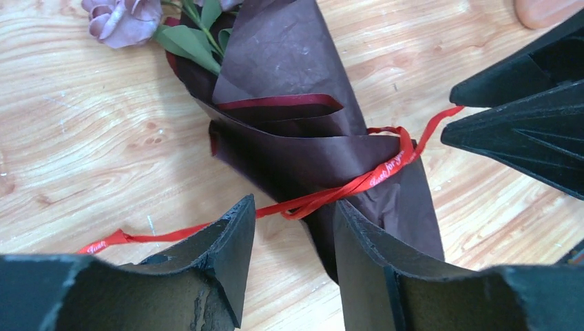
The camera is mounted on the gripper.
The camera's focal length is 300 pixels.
What is the true 3D distance from pixel (164, 116) to pixel (183, 49)? -> About 4.8 cm
I need to know which is nearer the camera, pixel (375, 265) or pixel (164, 116). -> Pixel (375, 265)
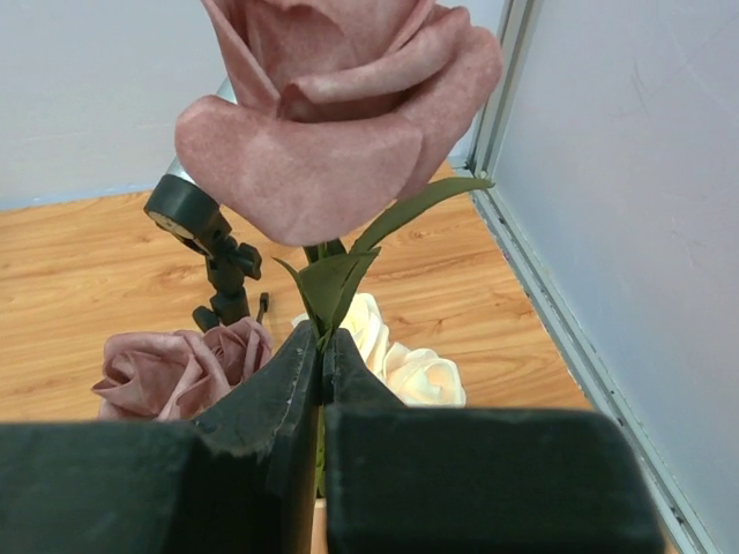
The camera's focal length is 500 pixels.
What is the true 3D distance from pixel (196, 298) to pixel (531, 328)? -> About 34.5 cm
I need to know which is nearer the camera, pixel (531, 328) or pixel (694, 366). -> Pixel (694, 366)
